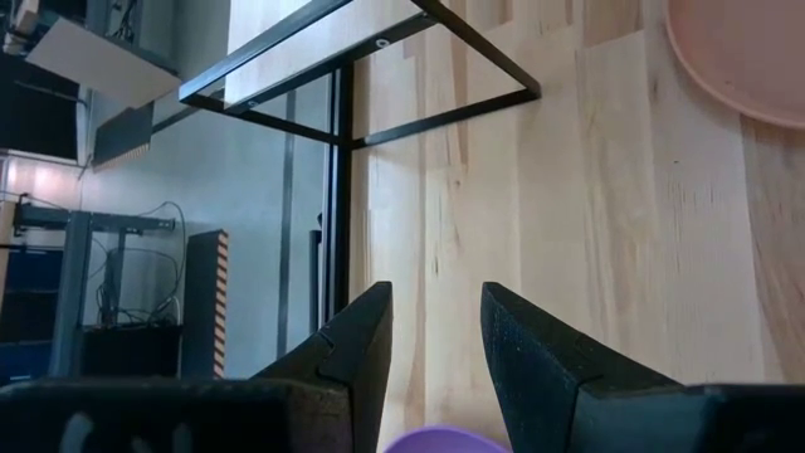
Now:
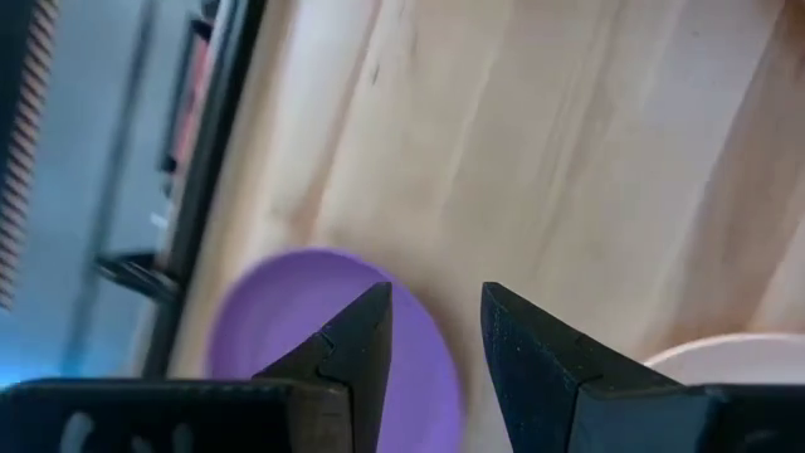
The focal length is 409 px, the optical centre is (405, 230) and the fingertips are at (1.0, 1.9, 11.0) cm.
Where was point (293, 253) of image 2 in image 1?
[413, 434]
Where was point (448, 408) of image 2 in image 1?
out of view
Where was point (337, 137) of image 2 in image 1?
[423, 324]
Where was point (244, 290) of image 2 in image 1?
out of view
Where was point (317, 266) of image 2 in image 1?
[435, 444]
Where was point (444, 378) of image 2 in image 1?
out of view
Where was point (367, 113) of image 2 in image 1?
[439, 299]
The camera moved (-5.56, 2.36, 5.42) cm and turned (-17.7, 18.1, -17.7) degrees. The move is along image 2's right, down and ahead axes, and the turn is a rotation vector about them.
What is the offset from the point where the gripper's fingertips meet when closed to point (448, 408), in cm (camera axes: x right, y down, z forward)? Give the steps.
Match in image 1: out of view, so can't triangulate
Depth ≈ 25.4 cm
Right of the camera = (x − centre x) × depth / focal length = (448 − 405) × 25.4 / 409 = 2.7 cm
Down from the camera = (y − centre y) × depth / focal length = (408 − 230) × 25.4 / 409 = 11.1 cm
Offset = (right, down, depth) − fingertips = (2.7, 11.1, 25.4) − (1.0, 1.9, 11.0) = (1.7, 9.2, 14.4) cm
Would the fingertips close on that exact spot? no
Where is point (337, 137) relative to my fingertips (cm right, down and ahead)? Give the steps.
Match in image 1: (423, 324)
Lens distortion: small
Without the rotation = (423, 324) rotated by (17.7, -18.1, 17.7) degrees = (282, 179)
Shift in x = 282 − 337 = -55 px
Pixels from centre = 282 − 405 = -123 px
Depth = (focal length × move right − pixels from centre × move ahead) / shift = (409 × (-5.56) − (-123) × 5.42) / (-55) = (-2274.04 − (-666.66)) / (-55) = -1607.38 / (-55) = 29.2 cm
Right of the camera = (x − centre x) × depth / focal length = (337 − 405) × 29.2 / 409 = -4.9 cm
Down from the camera = (y − centre y) × depth / focal length = (137 − 230) × 29.2 / 409 = -6.6 cm
Offset = (right, down, depth) − fingertips = (-4.9, -6.6, 29.2) − (1.0, 1.9, 11.0) = (-5.9, -8.5, 18.2) cm
Would the fingertips close on that exact spot? no
